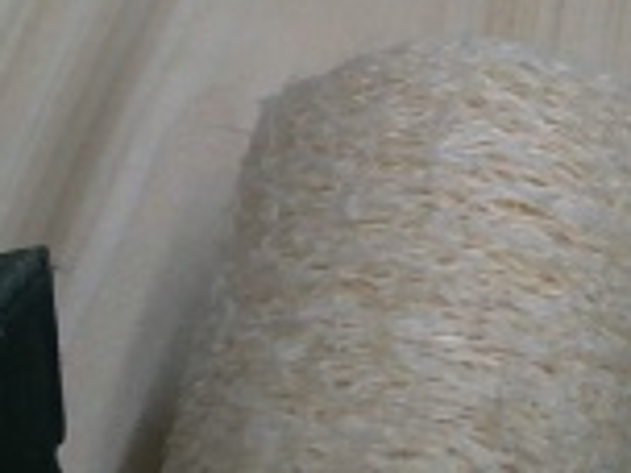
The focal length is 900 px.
Operator: Camera-to-point <325, 412> range?
Robot: 7.5 centimetres.
Operator: Distance between point <467, 387> and point <487, 329> please
Robot: 0.5 centimetres.
Operator: How far does point <354, 101> lie from the point of view of this shot?
Robot: 8.7 centimetres.
Operator: I need the actual distance from point <354, 101> to point <446, 101>, not the on-screen one.
Robot: 0.9 centimetres.
Operator: How far is point <325, 412> to point <234, 342>?
Robot: 1.3 centimetres.
